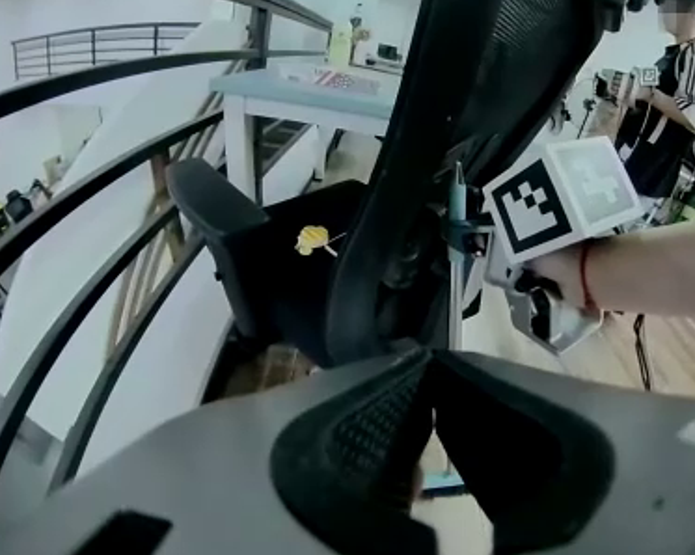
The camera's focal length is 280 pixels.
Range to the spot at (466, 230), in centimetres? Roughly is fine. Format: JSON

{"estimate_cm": 25}

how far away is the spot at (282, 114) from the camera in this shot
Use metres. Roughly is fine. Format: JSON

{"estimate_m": 0.55}

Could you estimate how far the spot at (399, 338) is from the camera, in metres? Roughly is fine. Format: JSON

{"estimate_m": 0.48}

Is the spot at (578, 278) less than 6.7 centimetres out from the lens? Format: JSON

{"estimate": false}

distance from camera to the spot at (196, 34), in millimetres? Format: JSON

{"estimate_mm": 2242}

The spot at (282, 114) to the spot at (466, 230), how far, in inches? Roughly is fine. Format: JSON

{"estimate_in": 20}

